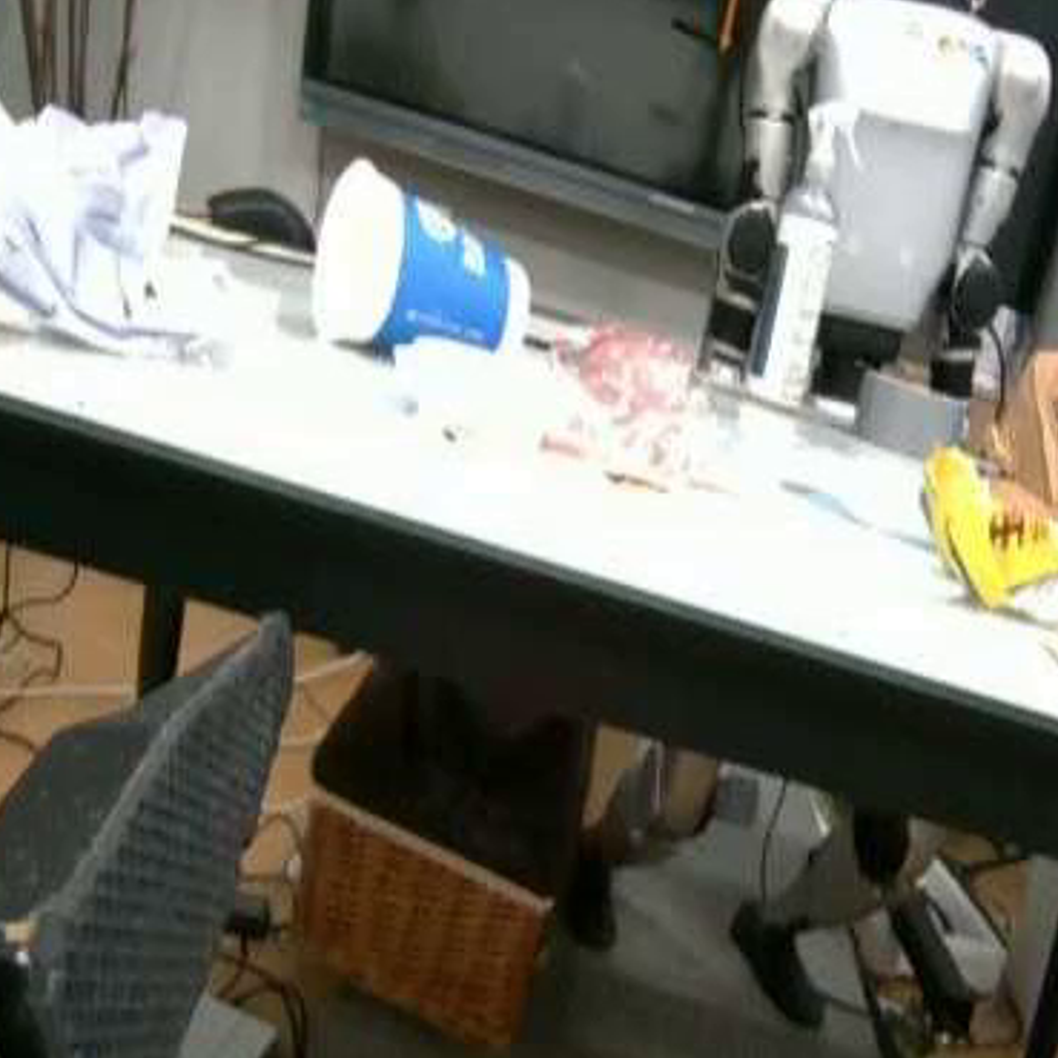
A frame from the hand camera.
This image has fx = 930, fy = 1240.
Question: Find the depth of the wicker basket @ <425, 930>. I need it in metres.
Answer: Somewhere near 1.127 metres.

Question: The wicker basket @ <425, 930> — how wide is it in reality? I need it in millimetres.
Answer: 184 millimetres, roughly.

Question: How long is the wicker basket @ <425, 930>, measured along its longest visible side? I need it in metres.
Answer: close to 0.294 metres

